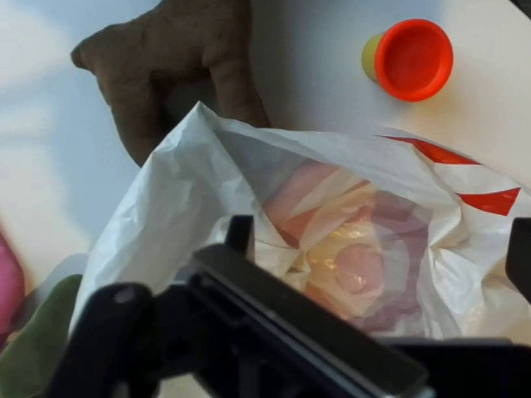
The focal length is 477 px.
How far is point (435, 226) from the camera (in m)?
0.29
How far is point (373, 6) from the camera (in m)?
0.35
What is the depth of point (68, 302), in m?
0.31
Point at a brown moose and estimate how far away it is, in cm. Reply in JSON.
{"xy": [187, 37], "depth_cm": 27.5}
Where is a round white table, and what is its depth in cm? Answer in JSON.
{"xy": [525, 85], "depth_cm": 38.2}
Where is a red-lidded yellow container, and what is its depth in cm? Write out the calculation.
Position in the image: (409, 60)
Edges: (376, 81), (449, 40)
Span in pixels = sqrt((449 - 376)^2 + (81 - 40)^2) = 84 px
Physical span: about 5.3 cm
Depth = focal length * physical span / span in pixels = 477 * 5.3 / 84 = 30.1 cm
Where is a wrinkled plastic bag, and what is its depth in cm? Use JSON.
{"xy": [177, 206], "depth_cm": 27.7}
